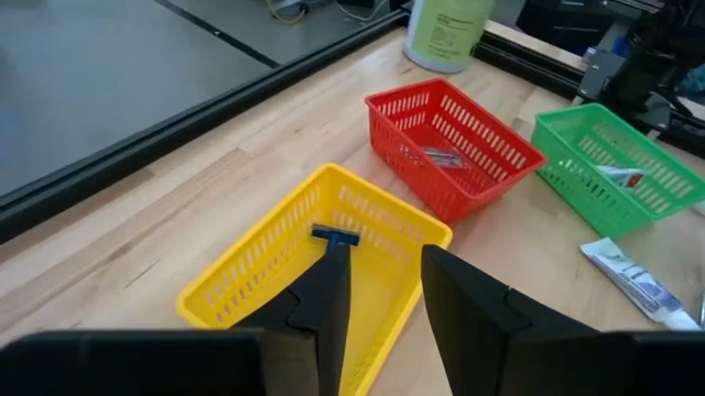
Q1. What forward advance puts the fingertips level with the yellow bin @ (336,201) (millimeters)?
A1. 180 mm.

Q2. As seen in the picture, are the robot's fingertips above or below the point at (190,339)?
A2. Above.

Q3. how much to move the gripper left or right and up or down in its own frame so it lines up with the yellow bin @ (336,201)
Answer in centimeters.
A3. 2.6 cm to the left, then 4.6 cm down.

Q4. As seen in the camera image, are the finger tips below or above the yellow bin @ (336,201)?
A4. Below.

